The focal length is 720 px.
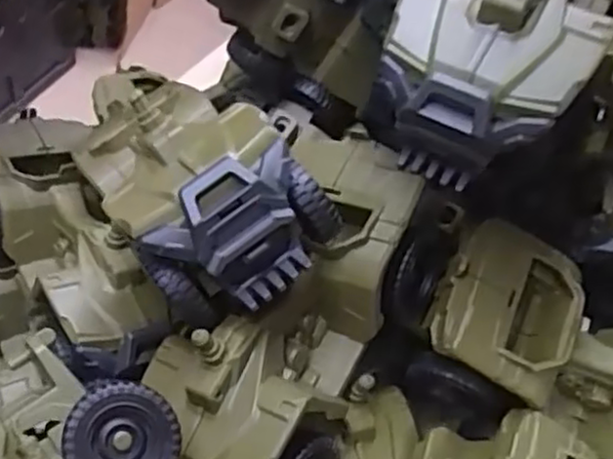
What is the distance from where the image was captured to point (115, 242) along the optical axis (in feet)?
1.185

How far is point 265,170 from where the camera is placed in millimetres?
284

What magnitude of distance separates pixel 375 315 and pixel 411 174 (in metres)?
0.065

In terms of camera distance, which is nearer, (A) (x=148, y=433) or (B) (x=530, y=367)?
(A) (x=148, y=433)

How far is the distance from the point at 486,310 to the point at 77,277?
19.9 centimetres

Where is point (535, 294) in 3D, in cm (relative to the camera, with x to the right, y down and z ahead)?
(11.5, 3.5, 39.7)

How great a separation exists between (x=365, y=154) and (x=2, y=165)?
0.668 feet

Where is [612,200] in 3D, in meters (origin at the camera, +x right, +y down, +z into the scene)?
(0.151, -0.014, 0.399)

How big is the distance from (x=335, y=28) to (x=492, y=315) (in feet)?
0.647

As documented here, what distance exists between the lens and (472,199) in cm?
43.7

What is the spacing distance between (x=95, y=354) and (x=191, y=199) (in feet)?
0.367

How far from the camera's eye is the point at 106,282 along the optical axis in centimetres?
35.6

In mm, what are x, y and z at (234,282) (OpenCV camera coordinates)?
(-31, 22, 299)

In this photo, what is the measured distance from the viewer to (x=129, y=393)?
265 millimetres

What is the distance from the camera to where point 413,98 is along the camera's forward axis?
0.304 meters

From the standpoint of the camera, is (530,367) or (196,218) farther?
(530,367)

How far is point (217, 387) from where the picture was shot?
297 mm

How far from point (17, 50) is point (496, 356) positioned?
1520 millimetres

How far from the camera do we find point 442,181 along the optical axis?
33.6cm

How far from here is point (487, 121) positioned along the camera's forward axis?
29.6 centimetres
